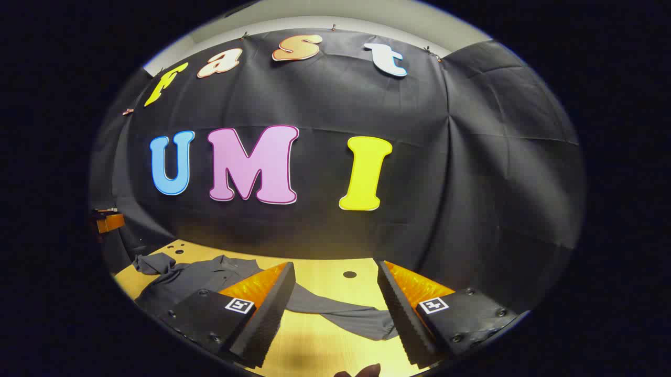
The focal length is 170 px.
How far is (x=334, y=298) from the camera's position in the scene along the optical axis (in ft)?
1.470

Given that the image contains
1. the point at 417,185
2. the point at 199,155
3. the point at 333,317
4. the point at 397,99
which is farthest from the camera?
the point at 417,185

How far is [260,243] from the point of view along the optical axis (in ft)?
2.121

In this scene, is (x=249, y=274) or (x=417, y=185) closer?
(x=249, y=274)

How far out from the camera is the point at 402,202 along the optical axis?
2.266 ft

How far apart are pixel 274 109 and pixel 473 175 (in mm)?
838

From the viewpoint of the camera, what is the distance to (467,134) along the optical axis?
0.543m

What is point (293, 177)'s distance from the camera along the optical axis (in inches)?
23.03

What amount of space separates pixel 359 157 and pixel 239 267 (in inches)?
27.48

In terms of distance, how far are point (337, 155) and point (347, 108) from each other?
0.207m

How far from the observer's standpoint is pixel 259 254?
66.4 cm

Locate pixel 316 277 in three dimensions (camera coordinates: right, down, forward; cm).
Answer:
(-7.7, 37.0, 57.0)

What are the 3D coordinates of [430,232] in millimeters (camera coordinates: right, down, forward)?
(490, 236, 761)

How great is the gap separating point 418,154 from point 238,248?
36.64 inches

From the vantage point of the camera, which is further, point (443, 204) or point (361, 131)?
point (443, 204)

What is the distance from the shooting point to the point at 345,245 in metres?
0.709

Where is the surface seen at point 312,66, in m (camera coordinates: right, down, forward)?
(-0.096, -0.569, 0.480)

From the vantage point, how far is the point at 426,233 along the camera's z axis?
2.502 ft

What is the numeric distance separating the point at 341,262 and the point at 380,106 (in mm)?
768

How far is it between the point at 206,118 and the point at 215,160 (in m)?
0.211

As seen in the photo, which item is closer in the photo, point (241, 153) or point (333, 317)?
point (333, 317)

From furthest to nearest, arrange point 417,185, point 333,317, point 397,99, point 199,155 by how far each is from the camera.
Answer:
point 417,185
point 397,99
point 199,155
point 333,317

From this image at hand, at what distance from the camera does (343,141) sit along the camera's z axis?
0.584 metres
